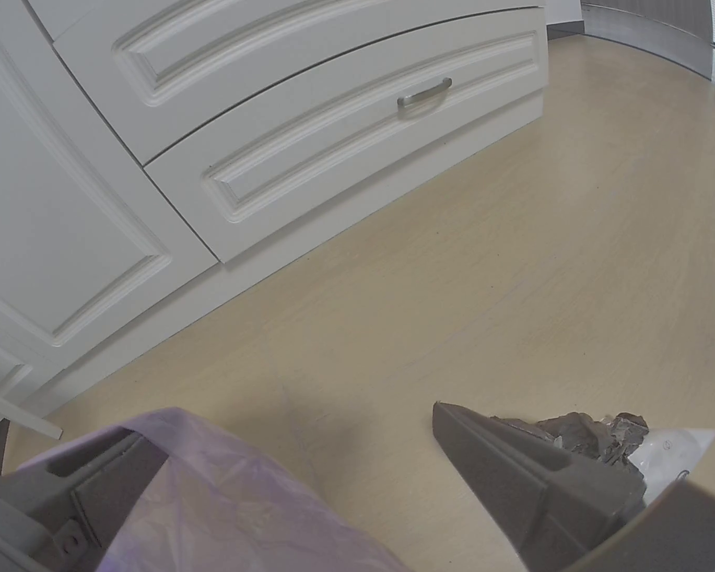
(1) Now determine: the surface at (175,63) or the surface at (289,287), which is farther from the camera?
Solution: The surface at (289,287)
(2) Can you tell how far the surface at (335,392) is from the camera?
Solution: ~12.0 in
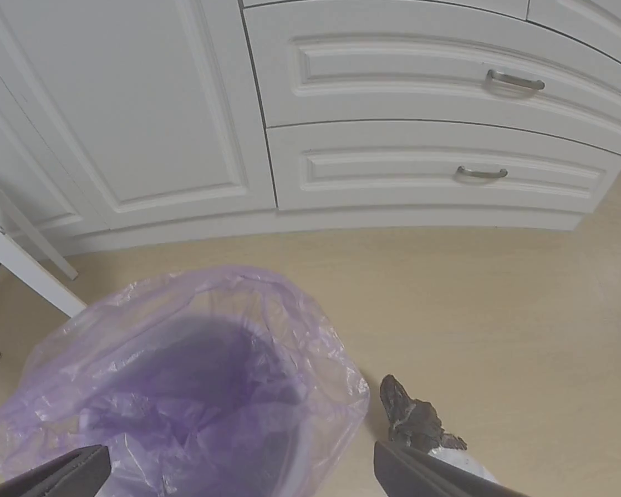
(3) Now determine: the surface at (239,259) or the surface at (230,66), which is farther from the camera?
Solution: The surface at (239,259)
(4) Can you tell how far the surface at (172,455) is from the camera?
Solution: ~7.0 in
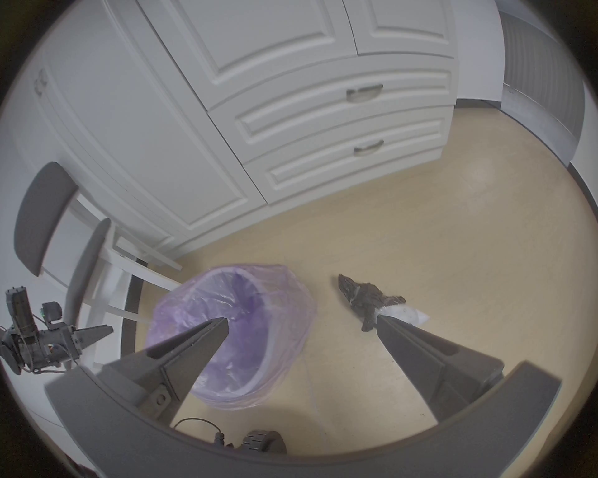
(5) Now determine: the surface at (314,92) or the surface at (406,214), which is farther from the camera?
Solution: The surface at (406,214)
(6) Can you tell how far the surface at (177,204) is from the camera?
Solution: ~19.3 in
